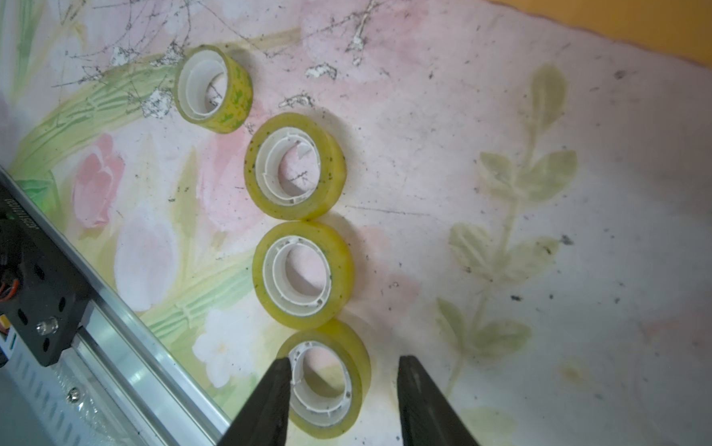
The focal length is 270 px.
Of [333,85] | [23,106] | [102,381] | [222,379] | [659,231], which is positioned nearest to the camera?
[659,231]

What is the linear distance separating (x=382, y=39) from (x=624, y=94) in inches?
3.93

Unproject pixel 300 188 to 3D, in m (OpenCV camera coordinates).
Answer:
(-0.031, -0.018, 0.145)

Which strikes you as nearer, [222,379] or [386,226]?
[386,226]

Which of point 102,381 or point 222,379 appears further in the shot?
point 102,381

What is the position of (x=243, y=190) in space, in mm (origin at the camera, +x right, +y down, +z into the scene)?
(-67, -18, 155)

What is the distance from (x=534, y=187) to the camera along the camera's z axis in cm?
11.6

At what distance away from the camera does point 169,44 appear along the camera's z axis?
0.17 m

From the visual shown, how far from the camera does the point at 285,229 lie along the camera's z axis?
12.7cm

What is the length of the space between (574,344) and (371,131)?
0.12 meters

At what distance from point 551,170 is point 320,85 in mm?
113

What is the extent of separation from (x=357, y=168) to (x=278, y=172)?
0.146ft

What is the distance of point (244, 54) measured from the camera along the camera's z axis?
0.504ft

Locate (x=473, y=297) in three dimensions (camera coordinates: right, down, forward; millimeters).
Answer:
(51, 30, 123)

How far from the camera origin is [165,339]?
0.566 ft

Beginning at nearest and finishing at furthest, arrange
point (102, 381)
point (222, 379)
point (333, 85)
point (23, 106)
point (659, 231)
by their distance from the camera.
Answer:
point (659, 231)
point (333, 85)
point (222, 379)
point (102, 381)
point (23, 106)

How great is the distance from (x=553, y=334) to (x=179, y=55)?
0.25 metres

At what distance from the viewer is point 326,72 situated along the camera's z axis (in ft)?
0.46

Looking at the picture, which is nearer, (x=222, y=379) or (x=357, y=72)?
(x=357, y=72)

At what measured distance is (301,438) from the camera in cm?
14.7

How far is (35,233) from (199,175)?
166 mm

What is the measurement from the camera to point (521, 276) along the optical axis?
118 mm

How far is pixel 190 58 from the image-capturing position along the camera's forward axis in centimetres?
14.3
